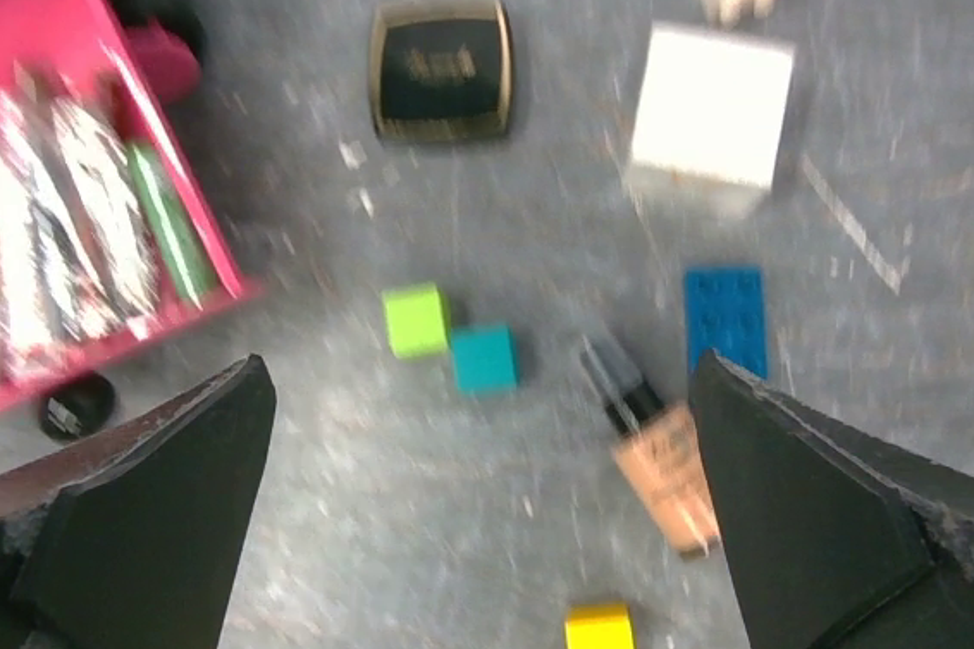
Which way, right or left, should a helper shove the peach foundation bottle at (x=656, y=451), as seen by the camera, so the gap between it and the gripper grows?
Right.
Someone meant to say 'the right one' of the black compact at (x=439, y=37) and the blue brick at (x=721, y=295), as the camera sees them, but said 'the left one' by mistake. Which did they intend, the blue brick at (x=721, y=295) or the black compact at (x=439, y=37)?
The blue brick.
Nudging the blue brick at (x=721, y=295) sideways with fingers on its right side in the camera's view: toward the gripper or away from the gripper?
Toward the gripper.
If a tool sweeps the peach foundation bottle at (x=656, y=451) leftward in the camera image, does the peach foundation bottle at (x=656, y=451) get closer to the black compact at (x=439, y=37)?
Yes.
